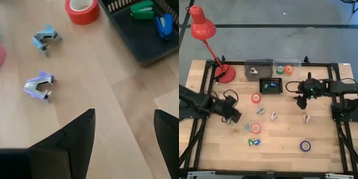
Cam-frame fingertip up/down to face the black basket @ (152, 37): up
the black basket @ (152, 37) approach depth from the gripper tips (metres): 0.189
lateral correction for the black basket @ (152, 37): right
